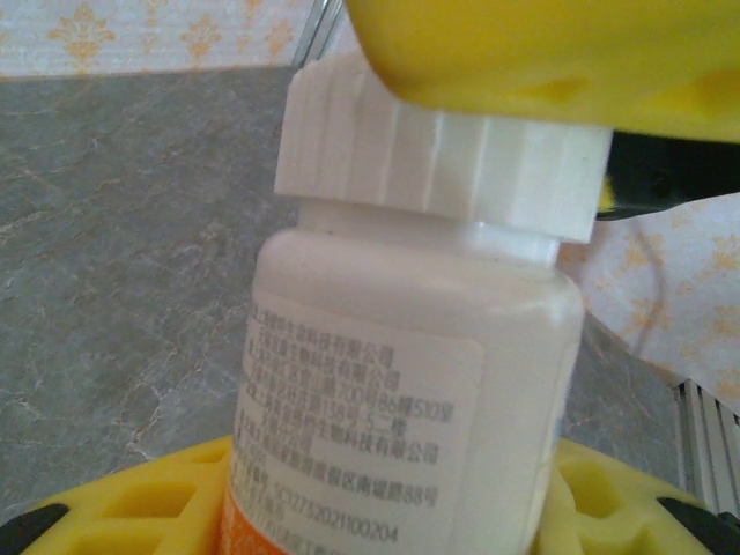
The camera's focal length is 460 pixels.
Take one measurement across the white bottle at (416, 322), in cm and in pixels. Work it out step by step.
Physical size: about 4.2 cm
Edge pixels: (252, 298), (577, 347)
Apparent size = sqrt((577 - 252)^2 + (347 - 298)^2) = 329 px
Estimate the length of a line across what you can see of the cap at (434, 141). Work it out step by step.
Physical size: about 4.2 cm
Edge pixels: (284, 117), (605, 169)
Apparent size = sqrt((605 - 284)^2 + (169 - 117)^2) = 325 px
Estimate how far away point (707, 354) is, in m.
0.606
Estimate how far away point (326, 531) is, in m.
0.052
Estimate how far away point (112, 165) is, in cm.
37.7
